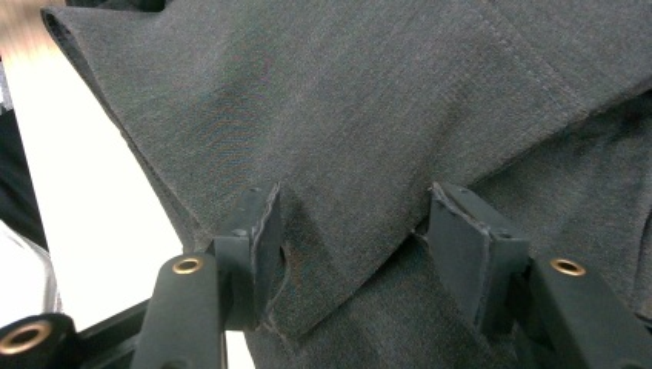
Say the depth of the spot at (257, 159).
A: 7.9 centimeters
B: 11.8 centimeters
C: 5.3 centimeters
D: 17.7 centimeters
B: 11.8 centimeters
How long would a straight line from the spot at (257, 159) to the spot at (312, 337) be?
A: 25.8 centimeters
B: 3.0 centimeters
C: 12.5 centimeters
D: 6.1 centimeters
D: 6.1 centimeters
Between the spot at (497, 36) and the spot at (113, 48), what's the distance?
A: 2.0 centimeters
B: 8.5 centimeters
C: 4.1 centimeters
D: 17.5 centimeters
D: 17.5 centimeters
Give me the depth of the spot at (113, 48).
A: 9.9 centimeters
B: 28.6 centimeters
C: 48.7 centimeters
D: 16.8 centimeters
D: 16.8 centimeters
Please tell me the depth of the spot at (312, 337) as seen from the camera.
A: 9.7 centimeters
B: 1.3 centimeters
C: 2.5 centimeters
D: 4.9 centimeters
A: 9.7 centimeters
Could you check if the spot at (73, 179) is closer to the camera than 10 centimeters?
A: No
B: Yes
A: No
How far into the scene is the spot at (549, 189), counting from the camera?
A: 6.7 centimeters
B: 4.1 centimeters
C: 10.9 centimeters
C: 10.9 centimeters
